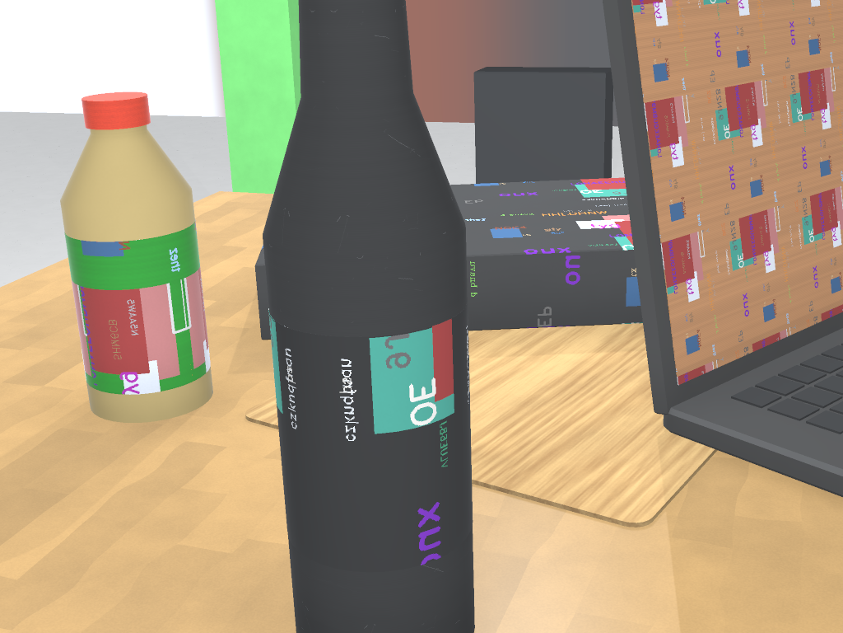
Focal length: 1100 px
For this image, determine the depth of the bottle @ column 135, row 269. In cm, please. 51.2cm.
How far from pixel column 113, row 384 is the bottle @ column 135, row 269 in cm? 6.0cm.
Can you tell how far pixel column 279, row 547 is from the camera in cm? 42.3cm.
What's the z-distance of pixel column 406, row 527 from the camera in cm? 32.7cm.
